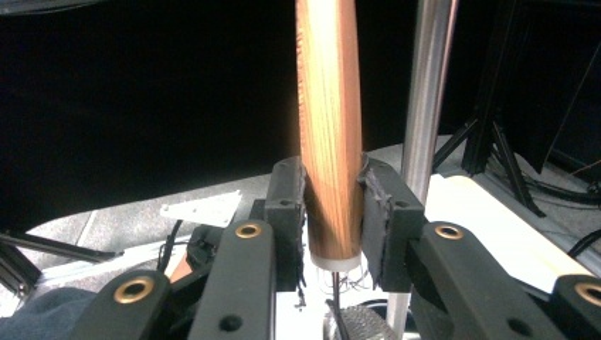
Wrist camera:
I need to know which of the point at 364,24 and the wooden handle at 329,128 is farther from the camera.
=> The point at 364,24 is the more distant one.
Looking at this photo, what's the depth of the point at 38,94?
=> I'd estimate 1.043 meters.
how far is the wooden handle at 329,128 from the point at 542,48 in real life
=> Close to 1.401 meters.
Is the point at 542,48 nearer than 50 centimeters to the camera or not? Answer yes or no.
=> No.
